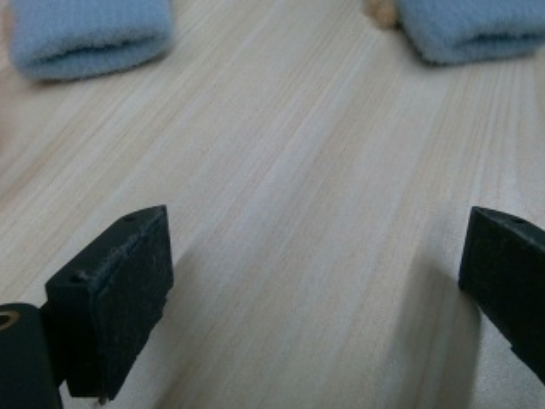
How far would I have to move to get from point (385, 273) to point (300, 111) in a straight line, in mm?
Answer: 64
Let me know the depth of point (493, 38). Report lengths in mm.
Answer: 137
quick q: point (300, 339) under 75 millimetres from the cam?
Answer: no
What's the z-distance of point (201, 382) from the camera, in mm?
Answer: 93
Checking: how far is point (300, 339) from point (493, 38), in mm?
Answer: 132
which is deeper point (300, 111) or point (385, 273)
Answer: point (300, 111)
